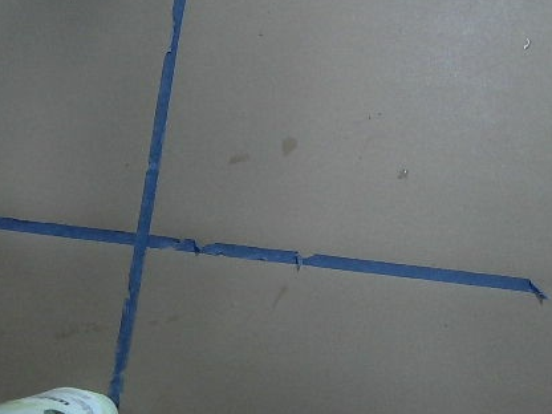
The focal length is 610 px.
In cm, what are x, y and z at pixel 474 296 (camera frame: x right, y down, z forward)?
(15.2, 6.9, 46.8)

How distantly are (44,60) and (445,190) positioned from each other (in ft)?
1.159

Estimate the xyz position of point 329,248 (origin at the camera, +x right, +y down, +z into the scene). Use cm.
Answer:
(4.2, 3.3, 48.2)

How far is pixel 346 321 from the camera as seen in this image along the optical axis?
471 mm

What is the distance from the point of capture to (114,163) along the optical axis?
19.93 inches

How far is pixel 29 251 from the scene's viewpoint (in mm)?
496

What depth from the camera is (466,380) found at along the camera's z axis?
457mm

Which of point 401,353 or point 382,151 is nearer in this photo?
point 401,353

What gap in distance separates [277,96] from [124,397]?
26.7 cm

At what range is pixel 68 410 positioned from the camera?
1.310 ft

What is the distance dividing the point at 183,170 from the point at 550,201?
0.962 ft

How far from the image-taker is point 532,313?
1.520 ft

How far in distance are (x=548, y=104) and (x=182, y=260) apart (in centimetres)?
32.2

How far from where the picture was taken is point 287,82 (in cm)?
51.1

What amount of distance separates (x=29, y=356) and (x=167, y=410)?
11.6cm

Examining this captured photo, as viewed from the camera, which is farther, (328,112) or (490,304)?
(328,112)

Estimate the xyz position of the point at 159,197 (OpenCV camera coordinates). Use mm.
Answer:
(-94, -8, 498)

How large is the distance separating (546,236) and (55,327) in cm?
38.9

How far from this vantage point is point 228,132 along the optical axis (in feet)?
1.660

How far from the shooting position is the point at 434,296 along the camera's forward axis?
1.543 feet

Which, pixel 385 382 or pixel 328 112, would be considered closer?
pixel 385 382
